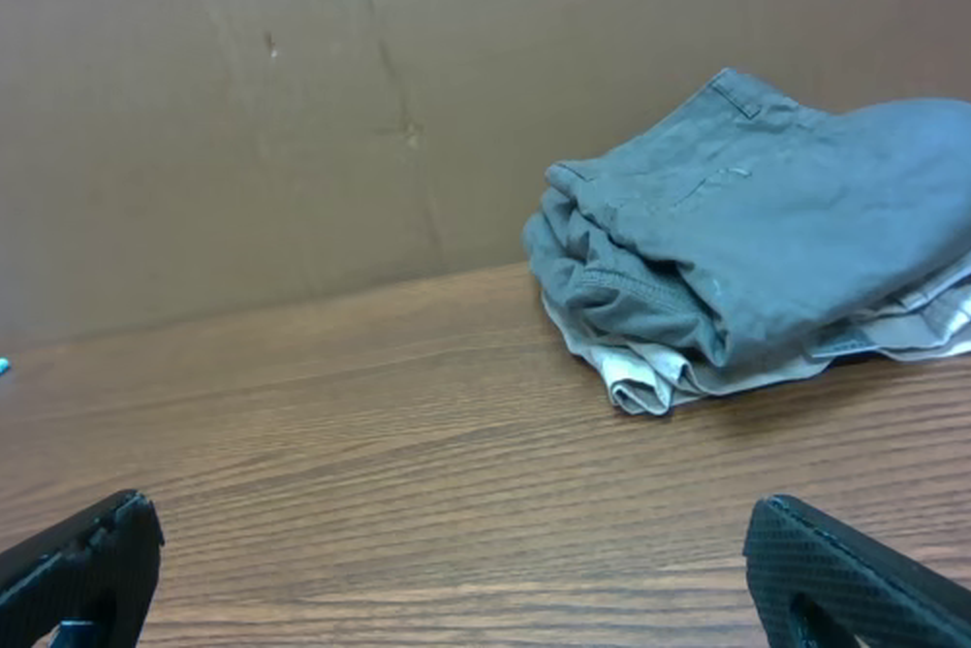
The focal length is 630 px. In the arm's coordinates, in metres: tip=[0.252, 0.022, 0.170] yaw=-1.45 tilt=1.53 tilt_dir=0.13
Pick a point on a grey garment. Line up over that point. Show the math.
Grey garment: at (789, 202)
Where the gripper would land: below the image
Error right in the image ≈ 0.195 m
Error up in the image ≈ 0.314 m
Image right, in the arm's axes = (cos(yaw), sin(yaw)) = (cos(-1.45), sin(-1.45)) = (0.121, -0.993)
Image up, in the arm's axes = (-sin(yaw), cos(yaw)) = (0.993, 0.121)
Move = error right × image right + error up × image up = 0.195 × (0.121, -0.993) + 0.314 × (0.993, 0.121) = (0.335, -0.156) m
New position = tip + move = (0.252, 0.022) + (0.335, -0.156) = (0.587, -0.134) m
Distance to move = √(0.335² + (-0.156)²) = 0.370 m
Lined up to begin with (within 0.02 m)? 0.370 ≥ 0.02, so no
